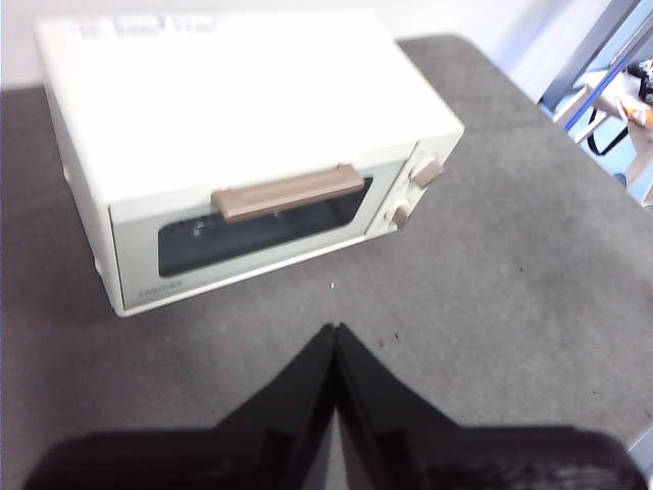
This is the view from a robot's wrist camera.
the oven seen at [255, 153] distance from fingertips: 28.6 cm
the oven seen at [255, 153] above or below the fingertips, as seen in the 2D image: above
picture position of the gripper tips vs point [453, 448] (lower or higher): higher
